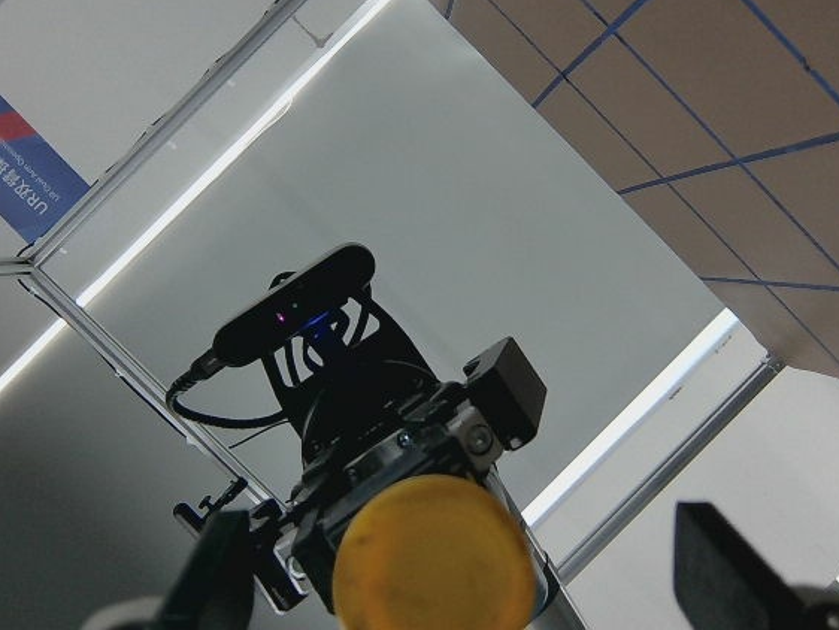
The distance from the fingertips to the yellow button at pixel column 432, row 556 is 32 millimetres.
